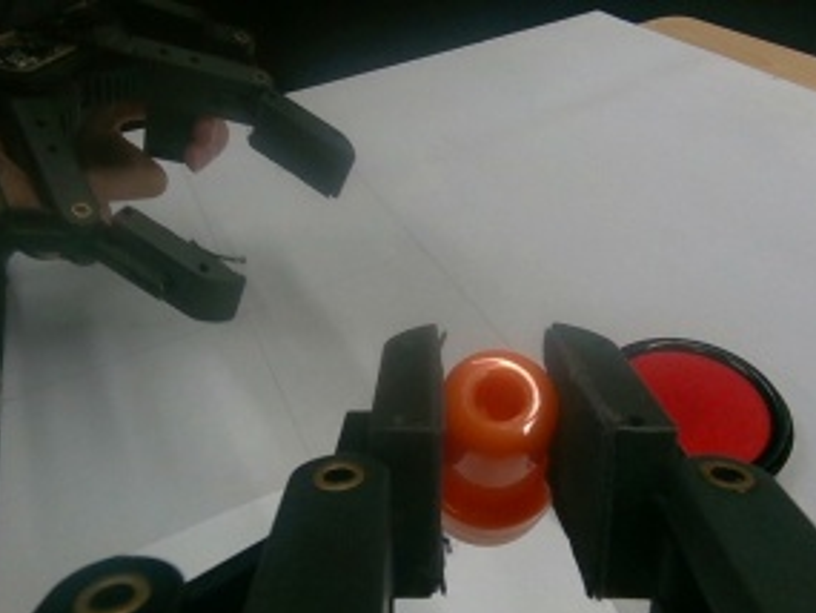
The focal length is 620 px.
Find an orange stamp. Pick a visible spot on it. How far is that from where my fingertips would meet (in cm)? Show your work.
Where the fingertips would meet: at (488, 379), depth ≈ 11.2 cm
Orange stamp: at (493, 442), depth ≈ 9.2 cm
Ahead = object depth − fingertip depth = 9.2 − 11.2 = -2.0 cm
Right of the fingertips ≈ -0.1 cm
Down from the fingertips ≈ 0.8 cm
Straight-line distance = √(ahead² + right² + down²) = √((-2.0)² + (-0.1)² + 0.8²) = 2.2 cm
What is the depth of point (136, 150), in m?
0.252
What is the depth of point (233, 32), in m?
0.232
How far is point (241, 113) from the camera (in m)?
0.225
